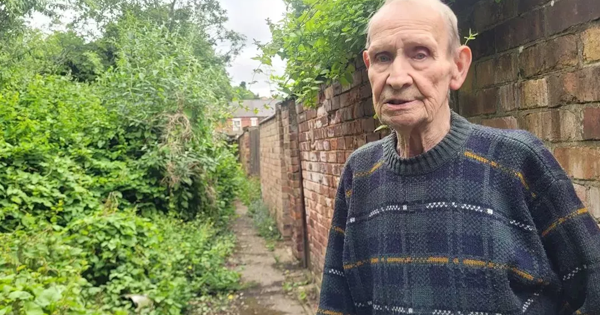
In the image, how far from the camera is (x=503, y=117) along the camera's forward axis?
5.31 ft

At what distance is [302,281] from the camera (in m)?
5.00

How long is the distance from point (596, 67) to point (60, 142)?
541cm

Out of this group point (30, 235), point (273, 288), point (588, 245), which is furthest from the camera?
point (273, 288)

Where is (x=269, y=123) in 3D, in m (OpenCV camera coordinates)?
(-0.60, -0.66, 8.23)

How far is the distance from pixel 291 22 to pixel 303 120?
1.57 meters

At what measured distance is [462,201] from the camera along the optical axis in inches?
40.9

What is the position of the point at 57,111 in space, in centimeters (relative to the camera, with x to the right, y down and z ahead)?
(-331, -63, 572)

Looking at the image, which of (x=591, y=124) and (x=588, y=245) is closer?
(x=588, y=245)

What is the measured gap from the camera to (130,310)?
3387 millimetres

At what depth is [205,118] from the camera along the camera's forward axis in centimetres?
666

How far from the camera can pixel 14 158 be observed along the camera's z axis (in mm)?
4289

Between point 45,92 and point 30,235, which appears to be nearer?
point 30,235

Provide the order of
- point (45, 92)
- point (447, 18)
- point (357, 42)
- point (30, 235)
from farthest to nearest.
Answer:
point (45, 92)
point (30, 235)
point (357, 42)
point (447, 18)

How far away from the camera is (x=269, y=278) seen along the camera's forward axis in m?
5.28

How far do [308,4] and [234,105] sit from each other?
5.73m

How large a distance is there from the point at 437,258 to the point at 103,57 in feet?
58.8

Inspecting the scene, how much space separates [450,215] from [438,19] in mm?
505

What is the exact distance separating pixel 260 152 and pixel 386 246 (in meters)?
9.18

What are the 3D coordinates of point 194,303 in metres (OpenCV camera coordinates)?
(-1.07, 1.47, 4.26)

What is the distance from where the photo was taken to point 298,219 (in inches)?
217

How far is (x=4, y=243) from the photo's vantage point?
3191 millimetres

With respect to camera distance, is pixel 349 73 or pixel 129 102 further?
pixel 129 102
